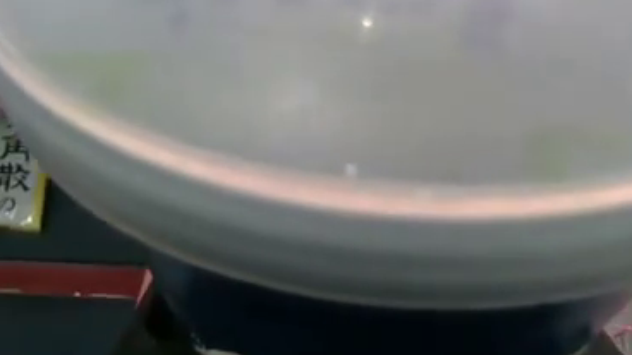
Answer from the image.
Q: Where along the depth axis is the spot at (59, 258), counting from the camera? Reply in plain English.
A: 560mm, roughly.
Q: Can you estimate how far the spot at (55, 319) is from the spot at (109, 263)? Reply in plain English.
A: My estimate is 469mm.
Q: what is distance between the spot at (67, 222) and the spot at (2, 263)
Reply in plain English.
A: Looks like 78mm.
Q: Which of the spot at (33, 223) or the spot at (55, 319) is the shorter distance from the camera? Reply in plain English.
A: Should be the spot at (33, 223).
